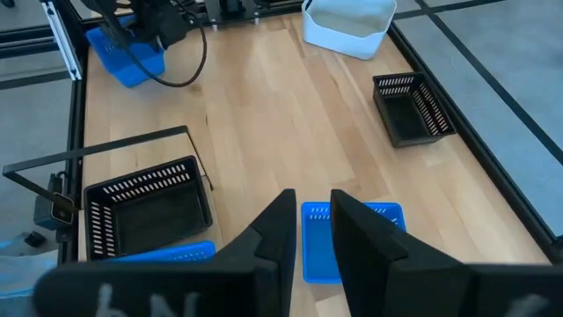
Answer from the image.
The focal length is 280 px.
Input: For a two-finger grasp, how wide is the black basket at pixel <415, 118> (metres)?
Output: My estimate is 0.121 m.
Input: Say how far the black basket at pixel <415, 118> is from the bright blue basket at pixel <198, 251>. Use metres.
Output: Roughly 0.494 m.
Input: The white basket at pixel <347, 25> or the bright blue basket at pixel <198, 251>, which one's closer?
Output: That's the bright blue basket.
